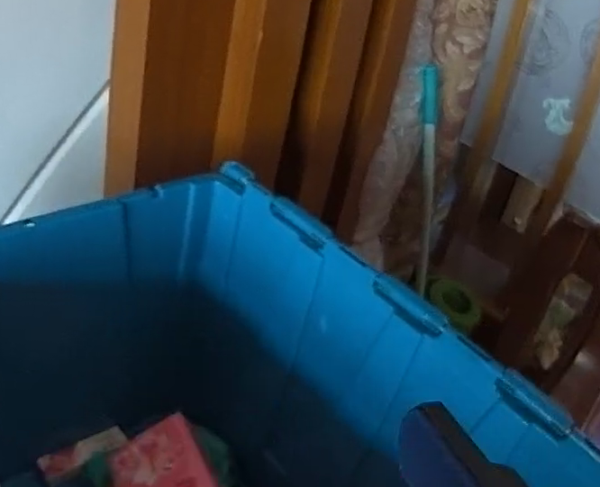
Roughly how much farther back than pixel [200, 453] is pixel [538, 39] (millimeters)? Tell me briefly. -> Looks like 703 mm.
